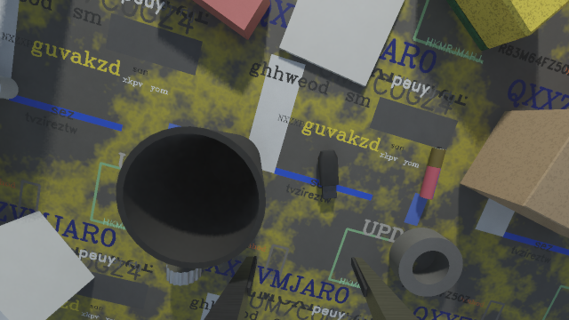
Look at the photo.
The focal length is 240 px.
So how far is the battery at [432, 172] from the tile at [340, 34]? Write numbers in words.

Fourteen centimetres.

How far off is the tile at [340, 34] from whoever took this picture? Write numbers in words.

Nineteen centimetres.

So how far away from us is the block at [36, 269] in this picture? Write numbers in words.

Nineteen centimetres.

